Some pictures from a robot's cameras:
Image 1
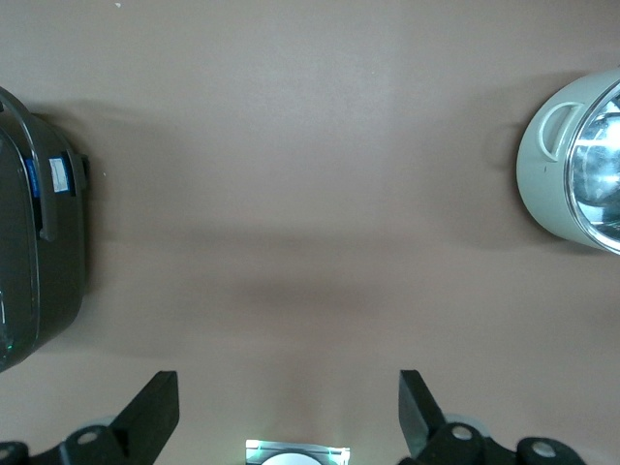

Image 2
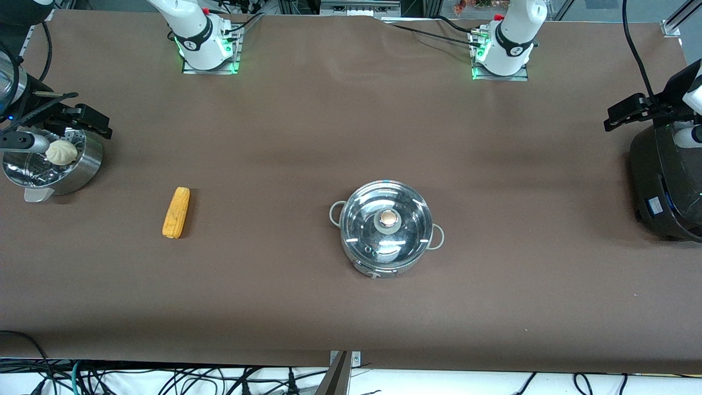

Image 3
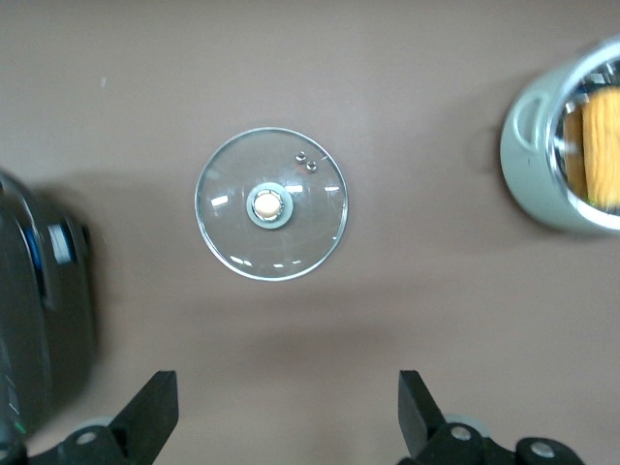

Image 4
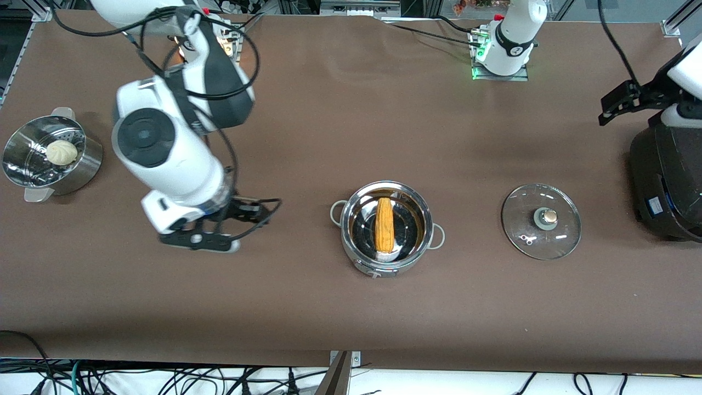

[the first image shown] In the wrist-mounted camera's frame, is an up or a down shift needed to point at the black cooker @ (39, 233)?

Up.

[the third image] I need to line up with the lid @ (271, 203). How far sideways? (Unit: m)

Left by 0.050 m.

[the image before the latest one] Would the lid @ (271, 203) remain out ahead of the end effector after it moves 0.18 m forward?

Yes.

